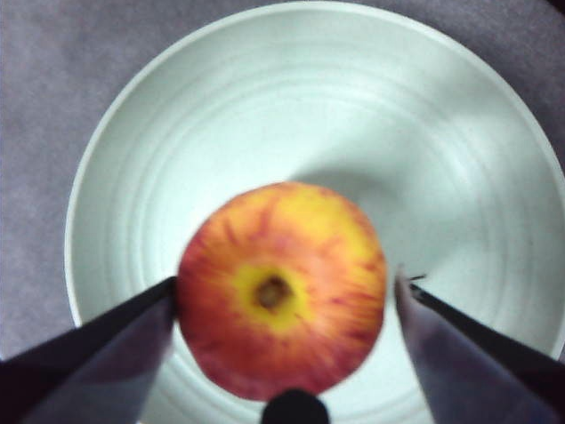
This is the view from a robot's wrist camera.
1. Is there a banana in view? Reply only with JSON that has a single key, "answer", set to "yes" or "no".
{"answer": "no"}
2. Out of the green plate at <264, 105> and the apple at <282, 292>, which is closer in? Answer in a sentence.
Looking at the green plate at <264, 105> and the apple at <282, 292>, what sits nearer the lens is the apple.
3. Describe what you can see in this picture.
A red and yellow apple is held between the gripper's fingers above a round, pale green plate. The plate rests on a grey surface. The apple looks slightly blurry, and the gripper's dark parts show at the bottom of the view.
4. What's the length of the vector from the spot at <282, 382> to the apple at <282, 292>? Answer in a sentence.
As the crow flies, the spot at <282, 382> to the apple at <282, 292> is 24 millimetres.
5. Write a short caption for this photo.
Gripper holding an apple over a pale plate
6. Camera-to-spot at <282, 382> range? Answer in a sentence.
From the viewpoint of this photo, the spot at <282, 382> is 110 millimetres away.
